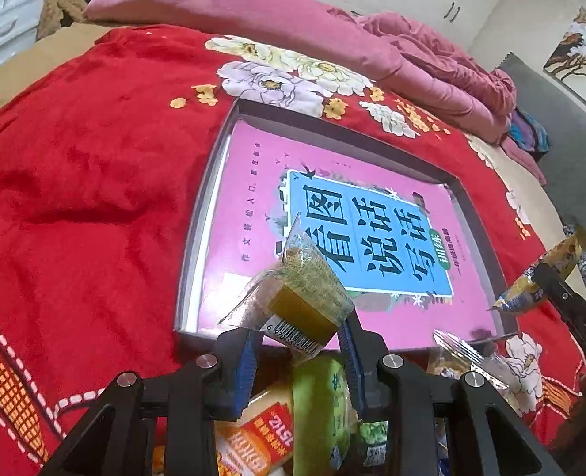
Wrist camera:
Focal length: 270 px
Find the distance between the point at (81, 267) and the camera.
5.3 inches
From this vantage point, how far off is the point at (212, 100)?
10.7 inches
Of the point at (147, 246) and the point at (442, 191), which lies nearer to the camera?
The point at (147, 246)
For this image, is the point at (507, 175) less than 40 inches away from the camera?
Yes
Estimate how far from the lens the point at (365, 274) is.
8.3 inches
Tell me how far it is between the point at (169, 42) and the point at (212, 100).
7.7 inches
